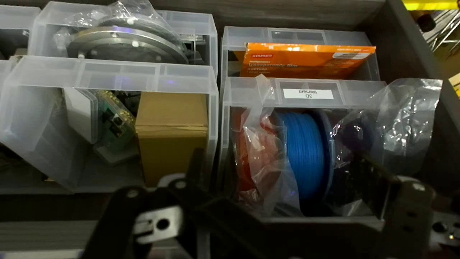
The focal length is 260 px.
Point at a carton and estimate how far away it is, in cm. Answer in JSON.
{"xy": [173, 122], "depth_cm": 36.5}
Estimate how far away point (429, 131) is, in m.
0.355
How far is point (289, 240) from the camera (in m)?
0.077
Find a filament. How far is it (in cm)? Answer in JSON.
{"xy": [304, 155], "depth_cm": 42.0}
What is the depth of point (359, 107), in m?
0.398
